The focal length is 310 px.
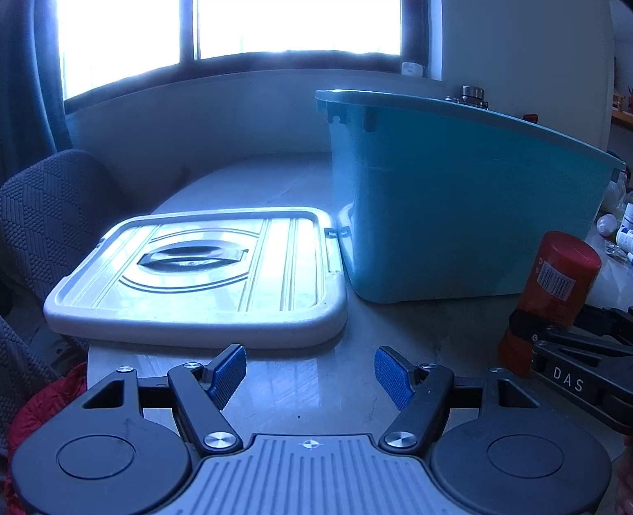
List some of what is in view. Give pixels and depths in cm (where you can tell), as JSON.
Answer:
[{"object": "table", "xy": [312, 382], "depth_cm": 19.6}, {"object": "blown-out window", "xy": [230, 27]}]

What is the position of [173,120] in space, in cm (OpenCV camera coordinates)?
(-39.1, -38.5, 72.6)

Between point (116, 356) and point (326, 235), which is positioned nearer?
point (116, 356)

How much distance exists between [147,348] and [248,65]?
87.9cm

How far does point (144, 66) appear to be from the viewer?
2.472ft

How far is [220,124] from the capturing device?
74.8 centimetres

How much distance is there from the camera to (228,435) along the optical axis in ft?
0.197

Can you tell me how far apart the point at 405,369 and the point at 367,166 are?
0.139 metres

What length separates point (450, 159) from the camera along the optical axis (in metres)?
0.184

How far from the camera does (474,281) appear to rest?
25.1 centimetres

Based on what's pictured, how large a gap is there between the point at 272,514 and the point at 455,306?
0.263 m

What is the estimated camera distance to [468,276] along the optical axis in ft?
0.812

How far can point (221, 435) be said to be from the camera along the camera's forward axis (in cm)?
6.0

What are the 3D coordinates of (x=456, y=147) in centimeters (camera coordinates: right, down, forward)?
(9.2, -7.3, 17.8)

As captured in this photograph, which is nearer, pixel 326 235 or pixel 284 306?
pixel 284 306

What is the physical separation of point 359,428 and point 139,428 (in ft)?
0.472

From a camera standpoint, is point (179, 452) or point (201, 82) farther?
point (201, 82)

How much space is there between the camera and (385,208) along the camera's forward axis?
0.691 feet
